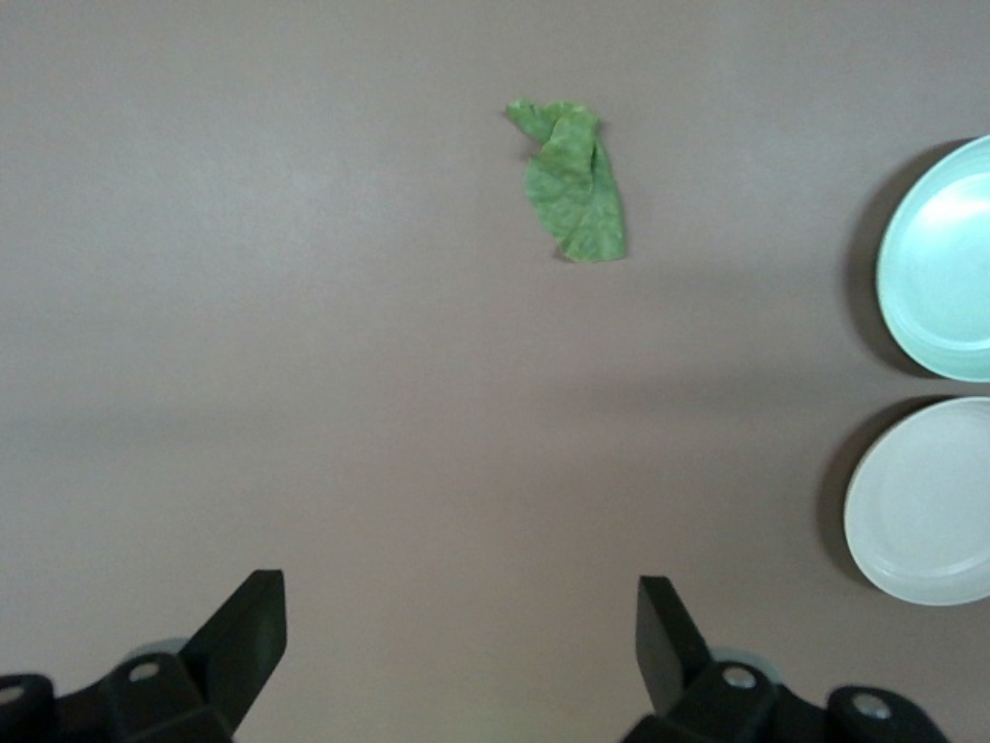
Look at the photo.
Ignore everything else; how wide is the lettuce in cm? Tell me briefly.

My estimate is 7.0 centimeters.

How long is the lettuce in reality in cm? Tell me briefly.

Estimated 12.4 centimeters.

